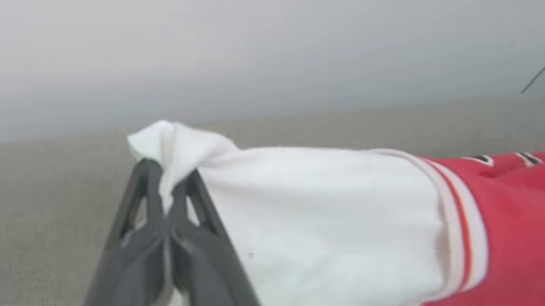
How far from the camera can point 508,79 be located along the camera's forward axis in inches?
30.48

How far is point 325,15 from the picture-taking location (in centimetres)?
55.3

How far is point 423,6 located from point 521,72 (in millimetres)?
271

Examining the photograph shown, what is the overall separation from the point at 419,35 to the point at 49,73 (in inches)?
19.63

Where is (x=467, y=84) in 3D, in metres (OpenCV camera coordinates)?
(0.302, -0.111, 0.761)

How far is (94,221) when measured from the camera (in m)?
0.401

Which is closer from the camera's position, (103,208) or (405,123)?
(103,208)

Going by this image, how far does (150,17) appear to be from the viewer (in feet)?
1.573

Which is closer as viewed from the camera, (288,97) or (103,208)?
(103,208)

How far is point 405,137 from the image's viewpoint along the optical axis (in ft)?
1.881

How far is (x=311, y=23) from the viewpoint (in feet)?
1.825

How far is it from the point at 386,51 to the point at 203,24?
0.270m

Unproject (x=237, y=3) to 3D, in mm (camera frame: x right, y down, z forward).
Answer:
(-39, -175, 499)

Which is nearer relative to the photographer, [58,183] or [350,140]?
[58,183]

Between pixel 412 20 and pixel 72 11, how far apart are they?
0.431 m

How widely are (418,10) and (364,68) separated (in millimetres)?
107

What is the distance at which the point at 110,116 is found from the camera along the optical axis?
0.601 meters

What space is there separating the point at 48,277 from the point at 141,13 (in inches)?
11.74

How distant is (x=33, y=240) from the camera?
0.376 m

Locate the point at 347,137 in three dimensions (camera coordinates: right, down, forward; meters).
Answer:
(0.086, -0.020, 0.557)

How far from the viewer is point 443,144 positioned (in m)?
0.572
